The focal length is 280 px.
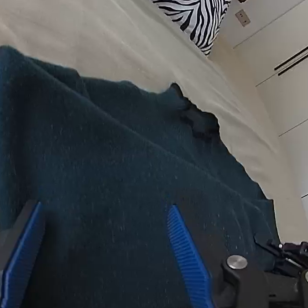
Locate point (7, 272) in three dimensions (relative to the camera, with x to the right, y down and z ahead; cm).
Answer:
(-4.2, 3.7, 7.0)

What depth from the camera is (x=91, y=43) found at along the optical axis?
0.792 ft

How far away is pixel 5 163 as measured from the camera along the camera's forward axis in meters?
0.111

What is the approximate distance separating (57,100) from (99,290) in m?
0.109

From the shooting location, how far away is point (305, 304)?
0.221 feet

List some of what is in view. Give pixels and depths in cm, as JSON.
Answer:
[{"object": "dark teal knitted sweater", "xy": [105, 146], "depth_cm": 17.6}]

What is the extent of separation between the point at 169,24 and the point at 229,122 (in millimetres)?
254

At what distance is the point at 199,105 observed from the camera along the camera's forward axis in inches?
16.63

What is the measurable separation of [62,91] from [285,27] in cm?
236.5

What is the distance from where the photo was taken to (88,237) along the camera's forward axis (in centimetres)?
13.8

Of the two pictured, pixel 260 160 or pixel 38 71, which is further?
pixel 260 160

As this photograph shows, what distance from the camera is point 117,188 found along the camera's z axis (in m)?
0.169

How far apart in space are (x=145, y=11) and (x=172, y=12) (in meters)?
0.206

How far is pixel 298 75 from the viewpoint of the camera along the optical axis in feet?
6.068

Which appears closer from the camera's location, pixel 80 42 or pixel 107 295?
pixel 107 295

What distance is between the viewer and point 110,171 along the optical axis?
17.1 centimetres

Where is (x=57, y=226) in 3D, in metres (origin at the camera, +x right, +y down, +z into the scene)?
(-0.045, 0.036, 0.127)

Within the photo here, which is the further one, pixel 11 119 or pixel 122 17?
pixel 122 17
